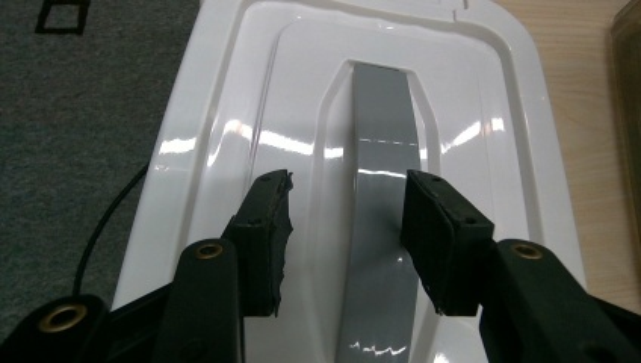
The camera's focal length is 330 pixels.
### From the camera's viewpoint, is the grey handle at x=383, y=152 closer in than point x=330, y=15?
yes

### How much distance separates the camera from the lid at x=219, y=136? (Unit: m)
The lid at x=219, y=136 sits about 0.140 meters away.

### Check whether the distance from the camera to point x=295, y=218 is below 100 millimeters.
no

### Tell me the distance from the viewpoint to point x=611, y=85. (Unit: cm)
It's roughly 18.4 centimeters from the lens.

